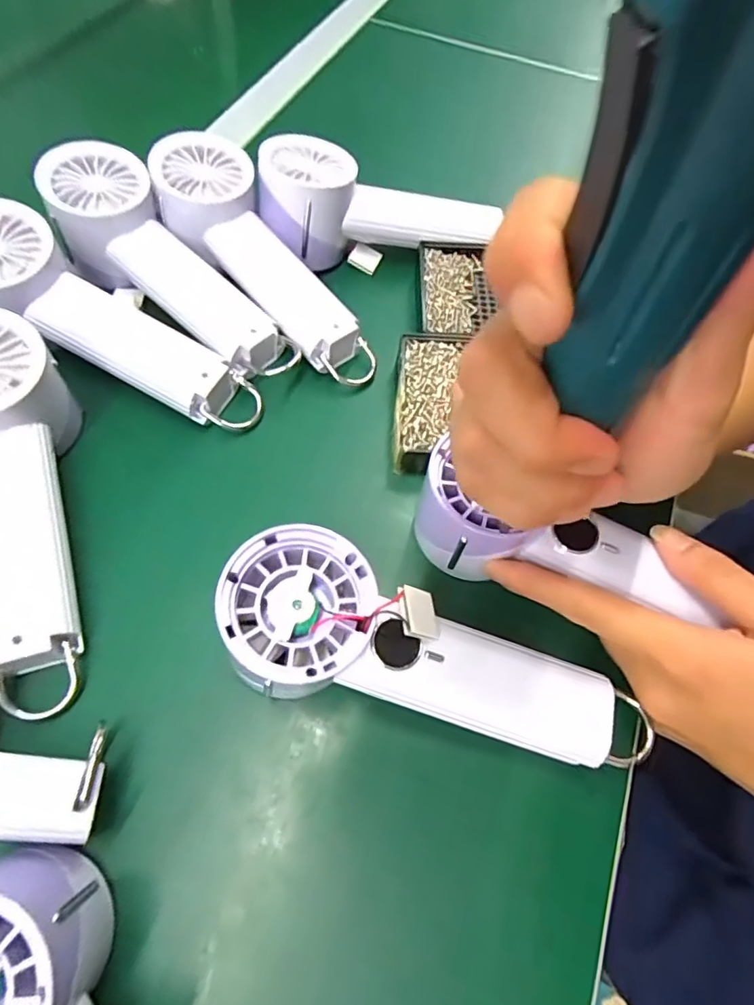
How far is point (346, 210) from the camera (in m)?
0.352
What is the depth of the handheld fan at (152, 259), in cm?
34.0
